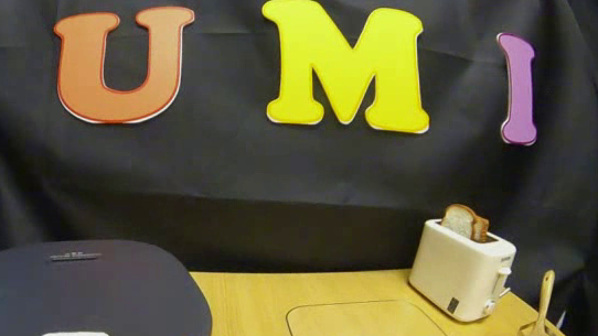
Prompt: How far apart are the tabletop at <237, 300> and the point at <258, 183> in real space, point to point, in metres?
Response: 0.25

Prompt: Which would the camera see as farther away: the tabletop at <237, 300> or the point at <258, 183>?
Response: point at <258, 183>

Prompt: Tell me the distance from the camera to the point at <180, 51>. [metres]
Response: 0.64

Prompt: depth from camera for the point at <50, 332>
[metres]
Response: 0.15

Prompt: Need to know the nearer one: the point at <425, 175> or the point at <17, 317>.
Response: point at <17, 317>

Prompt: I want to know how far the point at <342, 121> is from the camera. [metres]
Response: 0.68

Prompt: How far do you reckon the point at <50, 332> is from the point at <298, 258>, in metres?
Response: 0.61

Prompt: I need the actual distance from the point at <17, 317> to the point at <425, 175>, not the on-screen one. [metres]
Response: 0.71

